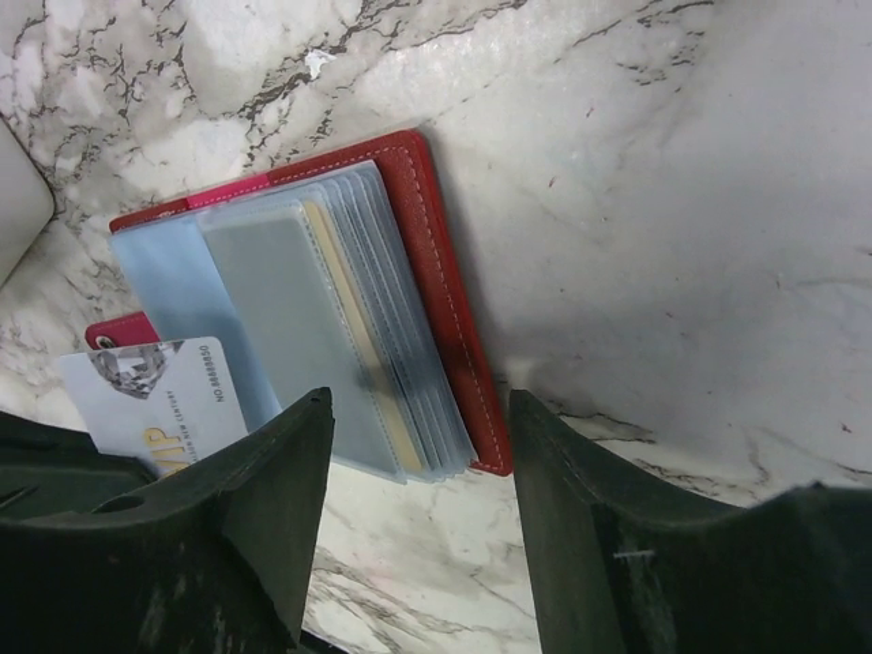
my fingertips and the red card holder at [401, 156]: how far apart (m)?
0.065
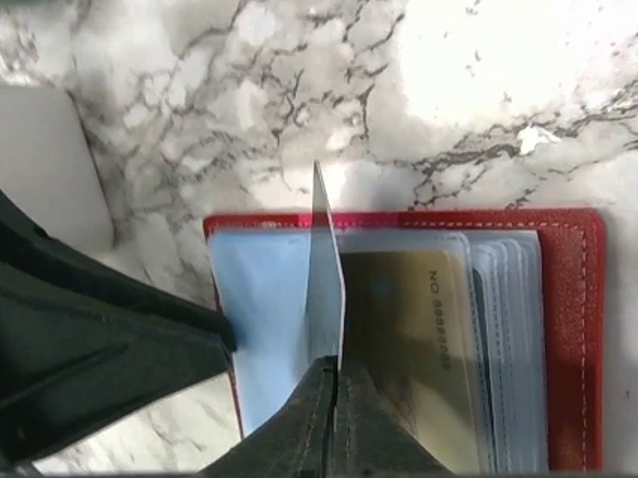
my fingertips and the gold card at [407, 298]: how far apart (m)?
0.024
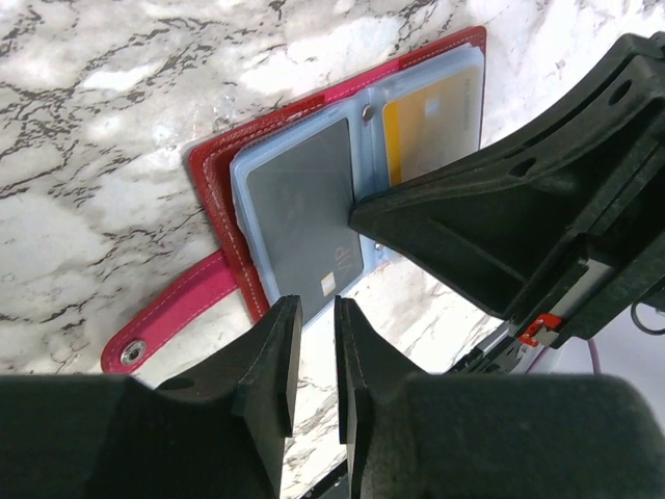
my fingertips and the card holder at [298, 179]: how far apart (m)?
0.051
